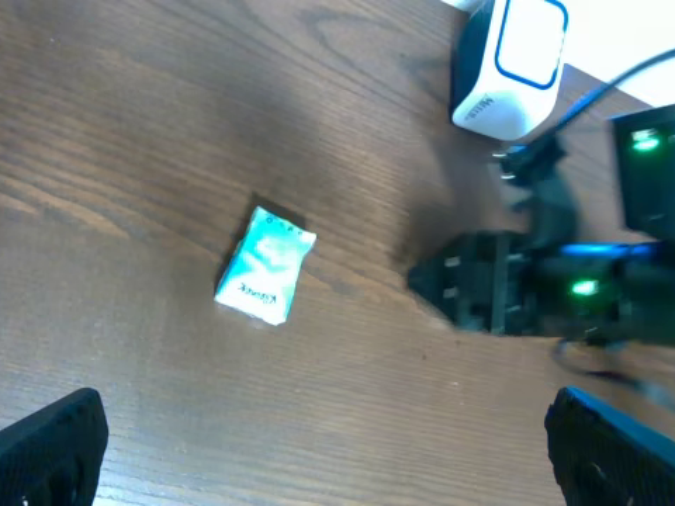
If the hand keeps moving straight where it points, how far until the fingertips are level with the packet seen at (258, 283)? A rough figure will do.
21 centimetres.
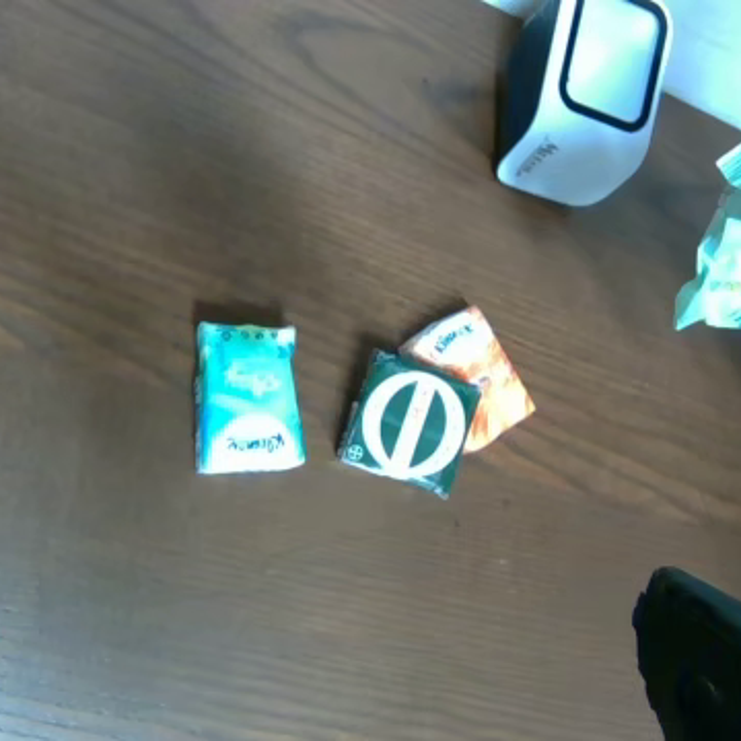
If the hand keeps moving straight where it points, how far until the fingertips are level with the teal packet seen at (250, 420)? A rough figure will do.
22 centimetres.
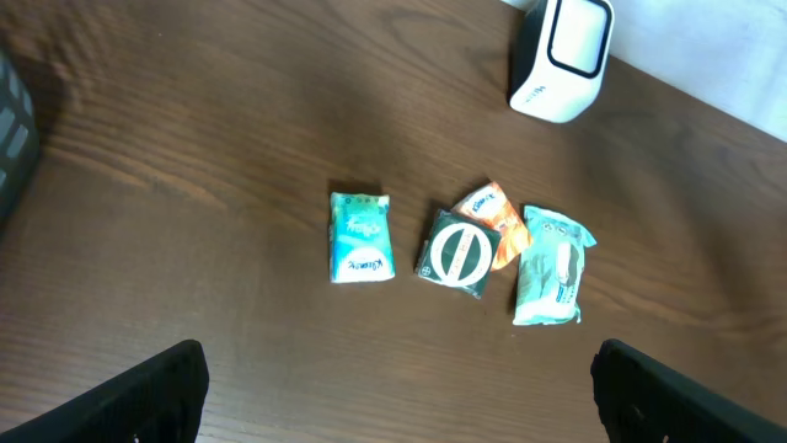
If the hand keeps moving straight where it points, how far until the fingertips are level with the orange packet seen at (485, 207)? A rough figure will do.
29 centimetres.
